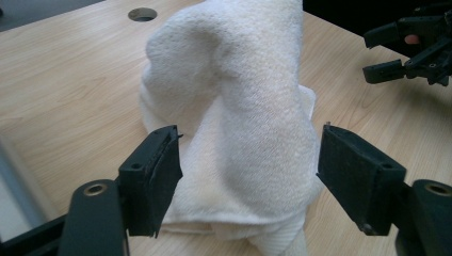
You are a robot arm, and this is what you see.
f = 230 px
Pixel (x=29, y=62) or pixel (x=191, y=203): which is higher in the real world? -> pixel (x=191, y=203)
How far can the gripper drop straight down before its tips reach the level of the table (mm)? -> 118 mm
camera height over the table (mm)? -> 212 mm
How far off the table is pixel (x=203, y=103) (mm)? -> 78 mm
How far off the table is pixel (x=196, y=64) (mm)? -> 109 mm
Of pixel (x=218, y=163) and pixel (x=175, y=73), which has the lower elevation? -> pixel (x=218, y=163)
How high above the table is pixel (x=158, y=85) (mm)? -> 83 mm
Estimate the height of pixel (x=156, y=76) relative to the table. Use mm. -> 92 mm
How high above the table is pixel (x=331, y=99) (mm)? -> 0 mm
